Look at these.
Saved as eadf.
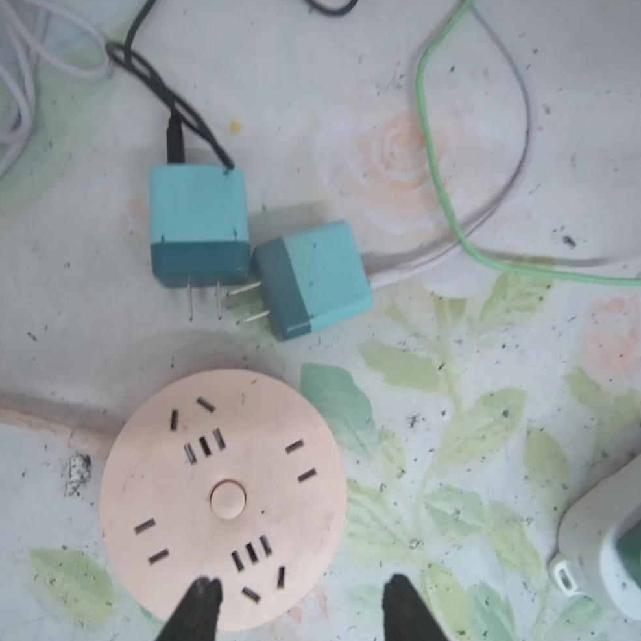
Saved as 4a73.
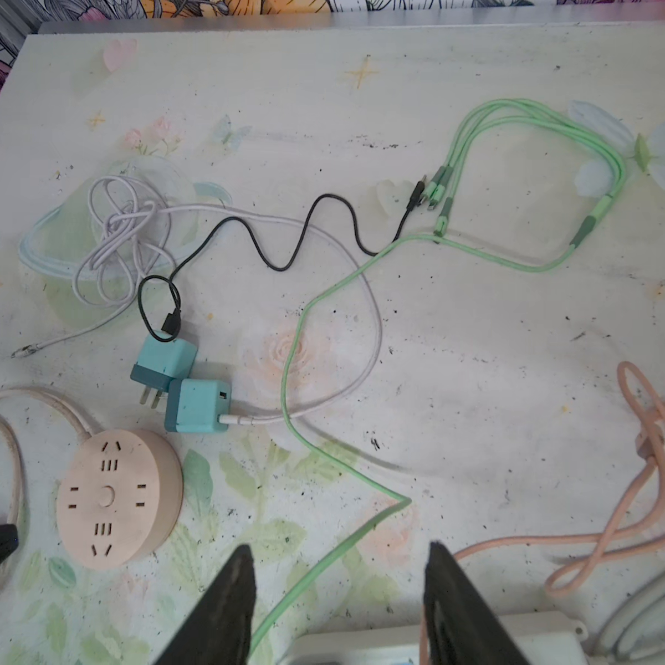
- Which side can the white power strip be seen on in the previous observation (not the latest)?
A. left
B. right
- B
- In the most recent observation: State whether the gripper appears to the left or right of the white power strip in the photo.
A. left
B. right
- A
